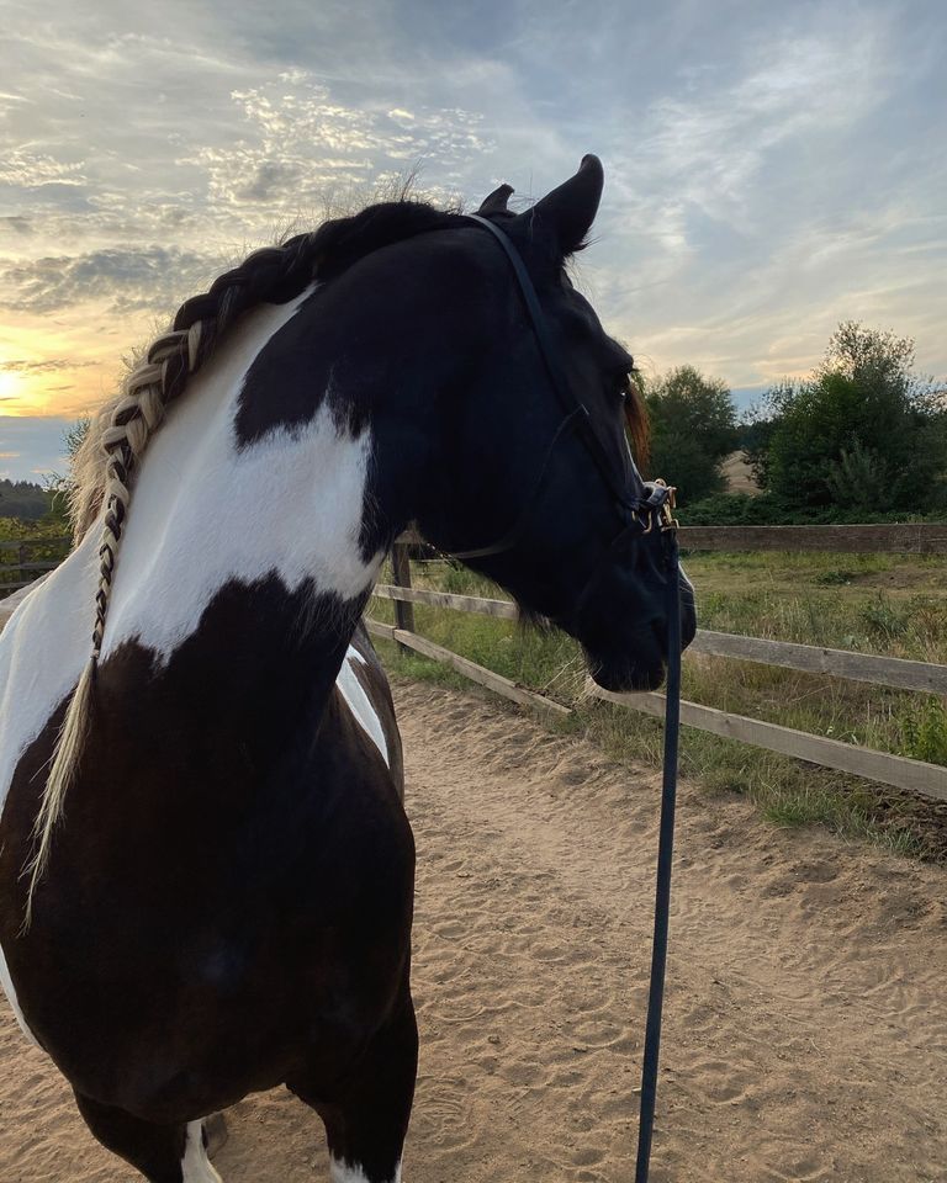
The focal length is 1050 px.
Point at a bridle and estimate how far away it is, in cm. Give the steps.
Location: (628, 499)
Edge pixels: (477, 213), (615, 546)
Span in the image = √((615 - 477)² + (546 - 213)²) = 360 px
Actual span ≈ 43.0 cm
Distance from the camera = focal length · actual span / span in the image = 1050 · 43.0 / 360 = 125.4 cm
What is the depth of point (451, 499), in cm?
122.7
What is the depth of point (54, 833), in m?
1.229
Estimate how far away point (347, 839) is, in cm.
131.3
